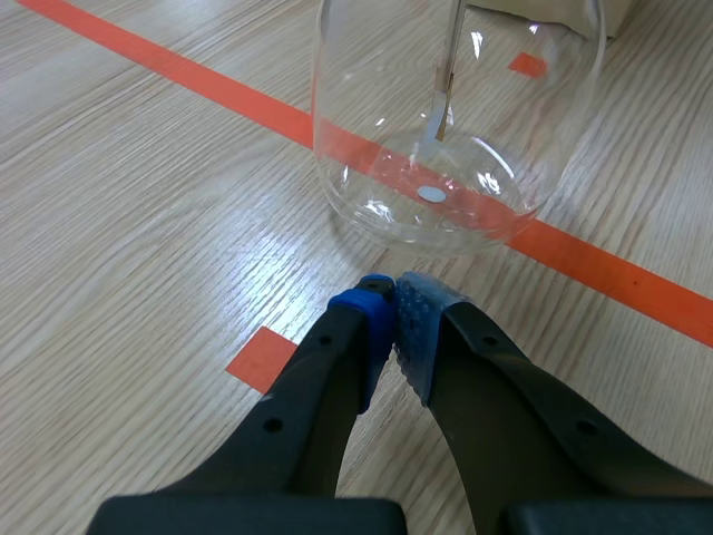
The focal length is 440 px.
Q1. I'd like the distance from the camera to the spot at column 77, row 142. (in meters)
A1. Close to 0.211 meters.

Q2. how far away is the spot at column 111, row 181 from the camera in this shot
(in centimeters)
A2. Looks like 19.6 centimeters.

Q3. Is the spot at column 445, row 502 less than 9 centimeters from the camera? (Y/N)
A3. N.

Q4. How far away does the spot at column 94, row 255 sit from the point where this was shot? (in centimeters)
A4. I'd say 17.3 centimeters.

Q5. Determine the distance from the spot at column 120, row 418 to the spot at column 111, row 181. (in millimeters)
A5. roughly 112 millimeters

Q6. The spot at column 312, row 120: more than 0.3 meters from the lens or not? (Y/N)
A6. N.

